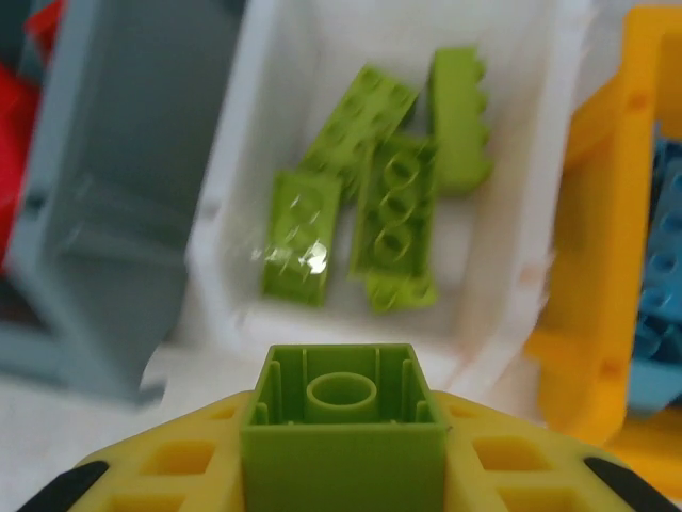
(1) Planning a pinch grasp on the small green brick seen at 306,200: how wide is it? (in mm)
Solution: around 30 mm
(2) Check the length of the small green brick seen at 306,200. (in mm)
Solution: around 60 mm
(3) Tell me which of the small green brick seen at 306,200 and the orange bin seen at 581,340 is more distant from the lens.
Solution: the small green brick
